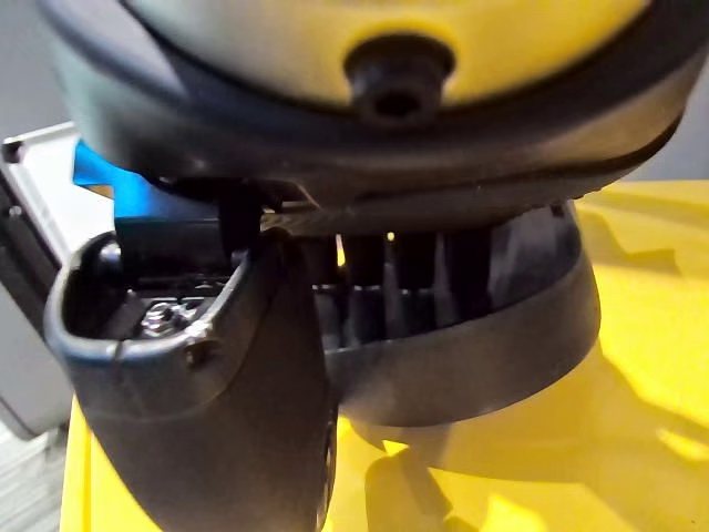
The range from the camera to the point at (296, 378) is 6 centimeters.
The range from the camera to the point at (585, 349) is 13 centimeters.
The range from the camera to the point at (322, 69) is 5 centimeters.
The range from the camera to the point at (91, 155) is 7 centimeters.
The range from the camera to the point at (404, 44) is 4 centimeters.
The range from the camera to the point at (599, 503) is 11 centimeters.
